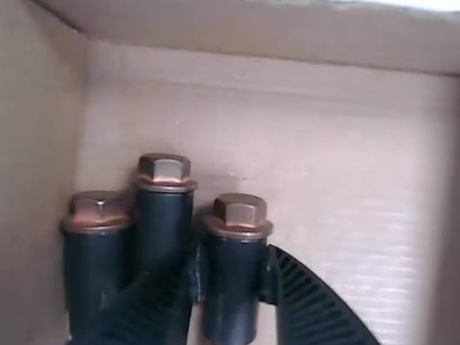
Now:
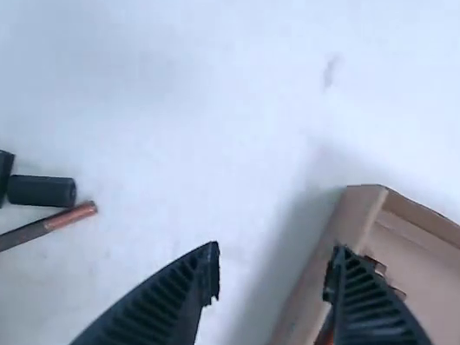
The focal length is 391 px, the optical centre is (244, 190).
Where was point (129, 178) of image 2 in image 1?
out of view
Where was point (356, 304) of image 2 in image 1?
on the gripper
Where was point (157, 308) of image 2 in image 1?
on the gripper
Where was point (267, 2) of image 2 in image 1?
out of view
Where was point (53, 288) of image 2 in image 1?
out of view
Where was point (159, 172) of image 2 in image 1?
out of view
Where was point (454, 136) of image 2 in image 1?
out of view
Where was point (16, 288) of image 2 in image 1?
out of view
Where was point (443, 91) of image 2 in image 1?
out of view
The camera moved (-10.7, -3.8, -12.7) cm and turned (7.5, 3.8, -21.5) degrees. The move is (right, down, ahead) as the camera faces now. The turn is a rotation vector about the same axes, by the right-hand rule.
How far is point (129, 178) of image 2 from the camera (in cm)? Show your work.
Same point in image 1: out of view, so can't triangulate
Depth by eye ≈ 24.0 cm
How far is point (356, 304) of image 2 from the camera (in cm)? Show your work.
Same point in image 1: it moves with the camera, so can't triangulate
Depth by eye ≈ 9.8 cm
